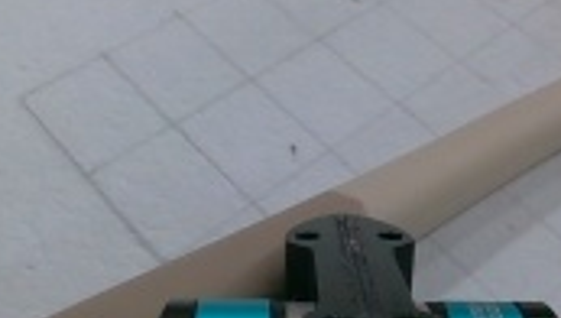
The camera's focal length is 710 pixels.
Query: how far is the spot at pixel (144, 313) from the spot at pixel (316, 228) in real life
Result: About 0.025 metres.
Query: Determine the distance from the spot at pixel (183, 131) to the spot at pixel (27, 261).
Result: 0.039 metres or so.
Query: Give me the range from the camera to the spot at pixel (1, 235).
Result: Depth: 0.120 metres.
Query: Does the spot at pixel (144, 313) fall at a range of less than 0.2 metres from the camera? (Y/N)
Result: Y
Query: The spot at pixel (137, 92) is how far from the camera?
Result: About 0.143 metres from the camera.
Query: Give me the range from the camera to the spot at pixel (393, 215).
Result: I'd estimate 0.121 metres.
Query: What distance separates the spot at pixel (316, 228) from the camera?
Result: Roughly 0.093 metres.
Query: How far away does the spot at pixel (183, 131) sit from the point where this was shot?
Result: Around 0.138 metres.
